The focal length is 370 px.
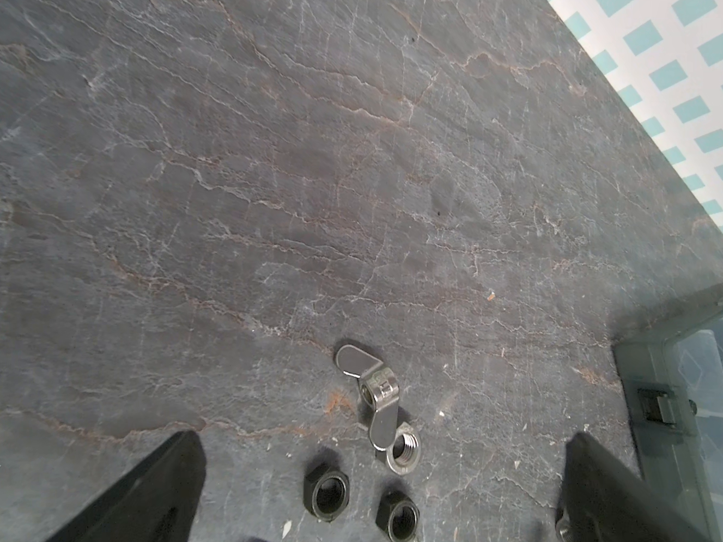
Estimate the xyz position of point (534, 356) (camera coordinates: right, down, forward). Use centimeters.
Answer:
(14.0, 6.3, 29.1)

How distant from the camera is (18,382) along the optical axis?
0.500 feet

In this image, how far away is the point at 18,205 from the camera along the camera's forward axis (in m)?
0.158

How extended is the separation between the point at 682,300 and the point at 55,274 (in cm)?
58.4

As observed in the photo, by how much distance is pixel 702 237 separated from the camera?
0.486 metres

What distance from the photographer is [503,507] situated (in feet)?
0.837

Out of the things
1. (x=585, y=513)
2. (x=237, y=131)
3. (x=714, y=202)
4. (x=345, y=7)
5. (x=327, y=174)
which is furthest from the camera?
(x=714, y=202)

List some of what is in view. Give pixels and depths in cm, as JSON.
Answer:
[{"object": "silver nut", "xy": [403, 448], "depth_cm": 22.4}]

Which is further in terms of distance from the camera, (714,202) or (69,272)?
(714,202)

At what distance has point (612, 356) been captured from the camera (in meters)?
0.340

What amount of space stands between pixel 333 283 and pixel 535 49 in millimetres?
327

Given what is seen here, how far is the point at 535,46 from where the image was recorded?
1.168 feet

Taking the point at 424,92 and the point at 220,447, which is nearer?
the point at 220,447

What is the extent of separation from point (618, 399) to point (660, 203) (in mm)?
257

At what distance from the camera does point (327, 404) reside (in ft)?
0.682

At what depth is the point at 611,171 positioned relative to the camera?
15.42 inches

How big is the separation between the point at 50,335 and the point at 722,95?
2.200ft

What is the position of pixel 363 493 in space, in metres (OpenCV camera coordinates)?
(0.002, 0.115, 0.211)
